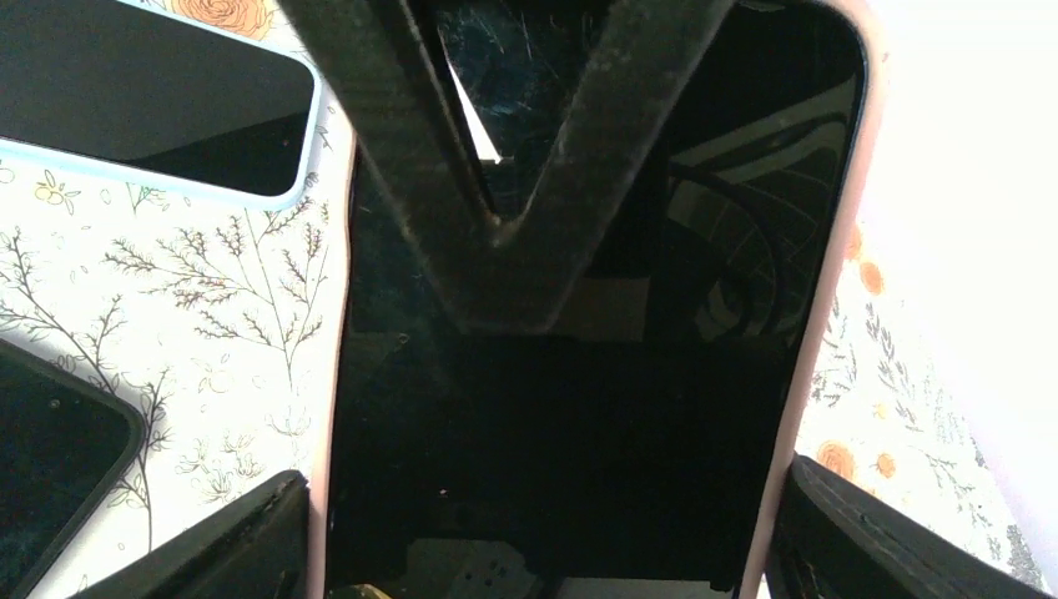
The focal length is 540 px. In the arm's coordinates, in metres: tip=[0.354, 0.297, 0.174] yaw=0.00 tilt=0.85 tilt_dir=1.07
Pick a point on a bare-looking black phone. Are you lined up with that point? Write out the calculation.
Bare-looking black phone: pixel (71, 429)
Going straight down, the gripper lands at: (542, 494)
Gap right in the image ≈ -0.105 m
Gap up in the image ≈ 0.015 m
Image right, in the arm's axes = (cos(yaw), sin(yaw)) = (cos(0.00), sin(0.00)) = (1.000, 0.000)
Image up, in the arm's axes = (-sin(yaw), cos(yaw)) = (0.000, 1.000)
Move = gap right · image right + gap up · image up = -0.105 · (1.000, 0.000) + 0.015 · (0.000, 1.000) = (-0.105, 0.015) m
Goal = tip + move = (0.354, 0.297) + (-0.105, 0.015) = (0.249, 0.312) m
Distance to move = √((-0.105)² + 0.015²) = 0.106 m
Lined up (within 0.02 m)? 0.106 ≥ 0.02, so no
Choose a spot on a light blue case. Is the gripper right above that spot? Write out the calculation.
Light blue case: pixel (56, 159)
Going straight down, the gripper lands at: (542, 494)
Gap right in the image ≈ -0.127 m
Gap up in the image ≈ 0.114 m
Image right, in the arm's axes = (cos(yaw), sin(yaw)) = (cos(0.00), sin(0.00)) = (1.000, 0.000)
Image up, in the arm's axes = (-sin(yaw), cos(yaw)) = (0.000, 1.000)
Move = gap right · image right + gap up · image up = -0.127 · (1.000, 0.000) + 0.114 · (0.000, 1.000) = (-0.127, 0.114) m
Goal = tip + move = (0.354, 0.297) + (-0.127, 0.114) = (0.227, 0.411) m
Distance to move = √((-0.127)² + 0.114²) = 0.171 m
Lined up (within 0.02 m)? 0.171 ≥ 0.02, so no
